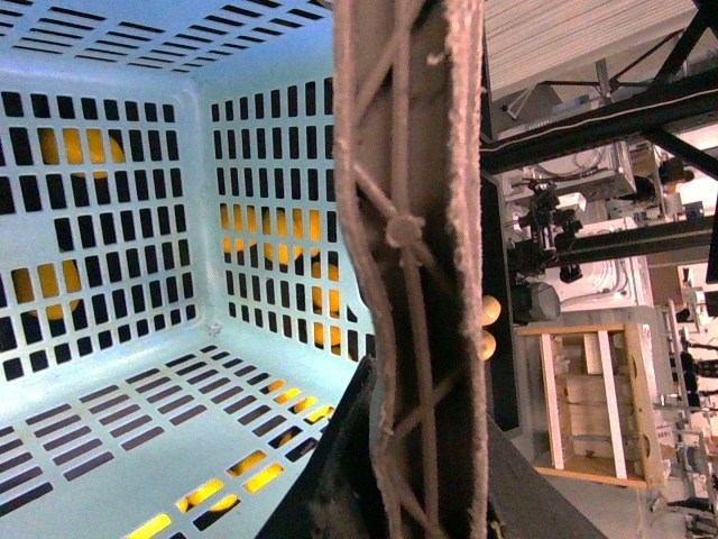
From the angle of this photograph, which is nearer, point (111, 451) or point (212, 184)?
point (111, 451)

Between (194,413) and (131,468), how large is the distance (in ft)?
0.162

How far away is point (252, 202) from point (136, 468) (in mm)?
183

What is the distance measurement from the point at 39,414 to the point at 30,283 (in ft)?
0.274

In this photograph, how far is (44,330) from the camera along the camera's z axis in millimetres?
283

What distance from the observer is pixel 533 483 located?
6.9 cm

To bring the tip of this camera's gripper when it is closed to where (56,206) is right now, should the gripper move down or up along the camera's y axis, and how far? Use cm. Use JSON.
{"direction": "up", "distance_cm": 6.4}

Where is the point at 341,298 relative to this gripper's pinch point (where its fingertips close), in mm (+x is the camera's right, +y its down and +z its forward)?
(-20, -6, 198)

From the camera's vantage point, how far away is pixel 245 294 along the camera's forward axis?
0.354 meters

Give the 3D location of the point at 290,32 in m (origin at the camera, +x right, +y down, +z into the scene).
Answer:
(-0.039, -0.137, 0.251)

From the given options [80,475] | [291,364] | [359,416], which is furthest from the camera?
[291,364]

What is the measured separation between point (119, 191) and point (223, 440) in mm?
179

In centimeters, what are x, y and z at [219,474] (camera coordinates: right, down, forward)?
(-7.6, 10.8, 24.2)

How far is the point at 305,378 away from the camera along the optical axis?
12.50 inches

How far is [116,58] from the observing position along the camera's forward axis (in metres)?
0.270

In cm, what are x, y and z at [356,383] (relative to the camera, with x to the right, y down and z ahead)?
(0.0, 2.1, 8.9)

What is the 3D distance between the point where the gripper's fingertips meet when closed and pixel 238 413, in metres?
0.214

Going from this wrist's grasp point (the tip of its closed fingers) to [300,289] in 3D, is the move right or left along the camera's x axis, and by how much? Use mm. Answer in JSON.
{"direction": "left", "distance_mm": 50}

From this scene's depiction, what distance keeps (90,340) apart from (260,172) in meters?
0.165

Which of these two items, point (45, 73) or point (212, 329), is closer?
point (45, 73)

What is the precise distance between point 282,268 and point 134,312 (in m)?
0.113

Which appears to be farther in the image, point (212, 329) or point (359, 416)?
point (212, 329)

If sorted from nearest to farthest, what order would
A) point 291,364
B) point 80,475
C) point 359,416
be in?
point 359,416
point 80,475
point 291,364

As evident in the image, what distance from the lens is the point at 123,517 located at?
218mm

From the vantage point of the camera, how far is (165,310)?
0.343 meters

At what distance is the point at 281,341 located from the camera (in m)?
0.338

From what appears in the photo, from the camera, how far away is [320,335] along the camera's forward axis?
1.043 ft
